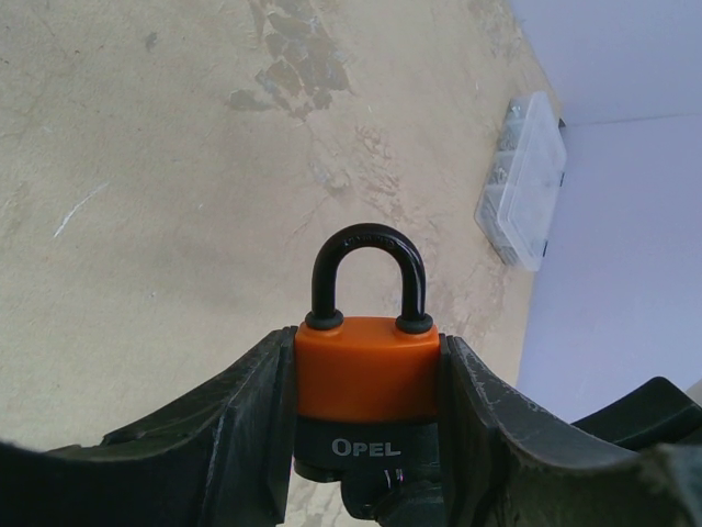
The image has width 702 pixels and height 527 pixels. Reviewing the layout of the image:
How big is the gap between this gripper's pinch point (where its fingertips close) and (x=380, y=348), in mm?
21

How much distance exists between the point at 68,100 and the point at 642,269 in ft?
2.388

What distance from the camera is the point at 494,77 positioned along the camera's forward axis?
1.886 ft

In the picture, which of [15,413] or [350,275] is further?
[350,275]

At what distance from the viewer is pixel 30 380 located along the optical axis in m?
0.233

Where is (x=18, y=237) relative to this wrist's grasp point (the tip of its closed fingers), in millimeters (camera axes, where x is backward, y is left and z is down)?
(-78, 156, -37)

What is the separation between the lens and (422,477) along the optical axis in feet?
0.490

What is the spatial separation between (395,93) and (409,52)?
1.93 inches

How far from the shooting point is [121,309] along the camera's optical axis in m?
0.262

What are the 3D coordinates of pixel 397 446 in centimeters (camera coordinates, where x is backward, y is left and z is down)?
(-13.4, -1.4, 5.2)

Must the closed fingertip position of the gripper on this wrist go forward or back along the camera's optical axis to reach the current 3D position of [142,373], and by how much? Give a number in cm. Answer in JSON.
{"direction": "forward", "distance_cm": 12.4}

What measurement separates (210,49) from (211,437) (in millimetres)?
272

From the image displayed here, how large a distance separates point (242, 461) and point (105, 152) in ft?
0.706

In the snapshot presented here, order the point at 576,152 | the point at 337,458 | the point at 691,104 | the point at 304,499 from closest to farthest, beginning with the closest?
1. the point at 337,458
2. the point at 304,499
3. the point at 691,104
4. the point at 576,152

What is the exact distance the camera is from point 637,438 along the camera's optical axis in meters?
0.162

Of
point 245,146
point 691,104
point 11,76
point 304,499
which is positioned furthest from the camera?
point 691,104

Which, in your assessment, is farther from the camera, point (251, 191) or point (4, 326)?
point (251, 191)

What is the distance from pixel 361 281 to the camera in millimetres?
409

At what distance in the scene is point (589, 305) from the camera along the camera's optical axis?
0.705 metres

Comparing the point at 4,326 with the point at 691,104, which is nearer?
the point at 4,326

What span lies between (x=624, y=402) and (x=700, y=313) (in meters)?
0.573

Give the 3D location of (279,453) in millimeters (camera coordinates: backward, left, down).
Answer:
(-114, 17, 46)

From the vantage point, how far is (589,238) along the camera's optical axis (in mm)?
738

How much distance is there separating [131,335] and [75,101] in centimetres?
12.1

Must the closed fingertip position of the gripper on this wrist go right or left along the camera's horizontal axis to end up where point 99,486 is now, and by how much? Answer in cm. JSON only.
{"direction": "left", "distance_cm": 3.0}

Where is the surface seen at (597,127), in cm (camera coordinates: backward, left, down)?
(-79.4, -43.6, -24.0)

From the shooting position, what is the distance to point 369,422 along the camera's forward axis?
0.133 metres
